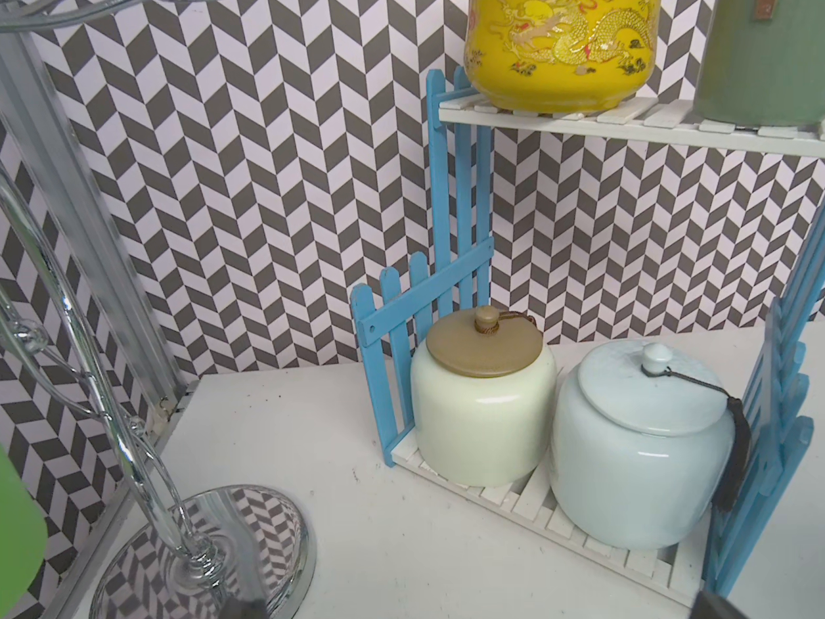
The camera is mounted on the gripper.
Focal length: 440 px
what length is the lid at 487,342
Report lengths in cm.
Lengthwise, the lid at 487,342 comes in at around 9.9 centimetres.
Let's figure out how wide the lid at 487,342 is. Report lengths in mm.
Edge to edge, the lid at 487,342 spans 61 millimetres.
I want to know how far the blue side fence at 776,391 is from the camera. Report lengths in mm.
The distance from the camera to the blue side fence at 776,391 is 274 millimetres.
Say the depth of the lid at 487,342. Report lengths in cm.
The depth of the lid at 487,342 is 37.6 centimetres.
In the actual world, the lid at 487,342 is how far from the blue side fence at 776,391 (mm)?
A straight line from the lid at 487,342 to the blue side fence at 776,391 would be 201 millimetres long.
